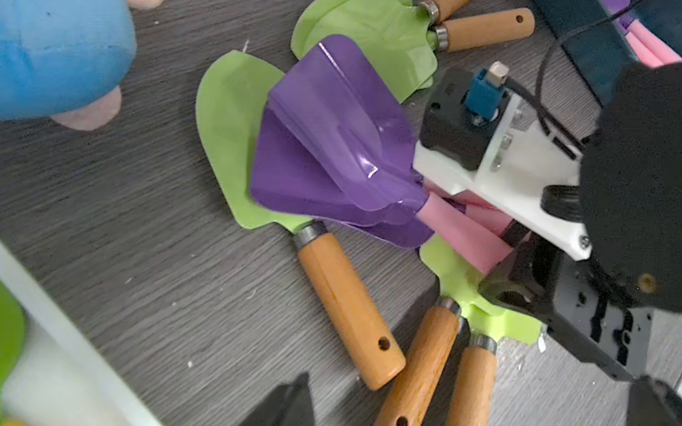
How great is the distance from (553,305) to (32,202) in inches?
9.11

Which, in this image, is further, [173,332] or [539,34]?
[539,34]

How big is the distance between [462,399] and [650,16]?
432 mm

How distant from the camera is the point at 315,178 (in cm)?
25.1

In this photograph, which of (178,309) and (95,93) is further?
(178,309)

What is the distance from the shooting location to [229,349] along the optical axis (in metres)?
0.251

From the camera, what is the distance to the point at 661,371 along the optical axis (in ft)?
1.089

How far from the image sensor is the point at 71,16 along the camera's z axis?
0.653ft

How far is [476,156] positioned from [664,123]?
3.86 inches

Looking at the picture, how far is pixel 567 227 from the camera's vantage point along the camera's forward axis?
17.7 cm

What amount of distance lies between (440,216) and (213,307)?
5.01 inches

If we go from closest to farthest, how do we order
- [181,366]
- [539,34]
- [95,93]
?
[95,93] < [181,366] < [539,34]

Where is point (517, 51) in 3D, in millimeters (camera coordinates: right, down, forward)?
(154, -132, 355)

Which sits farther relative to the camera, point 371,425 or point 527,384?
point 527,384

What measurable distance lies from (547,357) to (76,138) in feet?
0.994

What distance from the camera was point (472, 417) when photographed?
0.251 m

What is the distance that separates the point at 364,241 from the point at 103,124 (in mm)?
143

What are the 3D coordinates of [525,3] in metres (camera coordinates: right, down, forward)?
(0.169, -0.182, 0.371)

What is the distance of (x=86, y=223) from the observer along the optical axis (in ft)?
0.804

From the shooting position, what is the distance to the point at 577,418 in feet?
0.988

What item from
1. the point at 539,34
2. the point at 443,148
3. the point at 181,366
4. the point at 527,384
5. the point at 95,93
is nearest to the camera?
the point at 443,148

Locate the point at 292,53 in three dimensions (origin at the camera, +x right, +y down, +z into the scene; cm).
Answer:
(-2.8, -9.6, 29.2)

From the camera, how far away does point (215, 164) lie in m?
0.249
